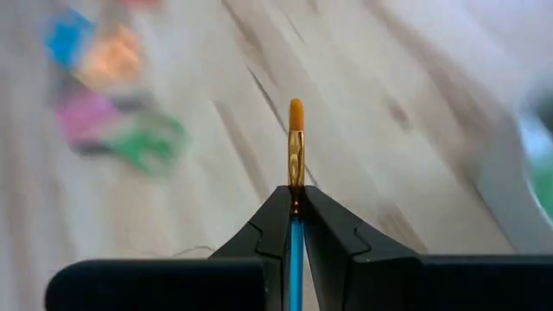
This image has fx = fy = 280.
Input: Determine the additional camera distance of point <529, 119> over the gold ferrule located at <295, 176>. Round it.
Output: about 8 cm
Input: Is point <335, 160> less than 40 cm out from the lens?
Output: yes
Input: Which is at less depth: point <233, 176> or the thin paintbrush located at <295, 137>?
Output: the thin paintbrush located at <295, 137>
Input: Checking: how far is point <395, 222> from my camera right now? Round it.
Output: about 19 cm
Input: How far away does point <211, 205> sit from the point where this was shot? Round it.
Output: about 23 cm
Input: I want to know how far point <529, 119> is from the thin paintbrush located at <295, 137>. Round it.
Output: about 19 cm
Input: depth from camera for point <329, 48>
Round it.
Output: about 25 cm
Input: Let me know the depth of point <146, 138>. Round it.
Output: about 27 cm
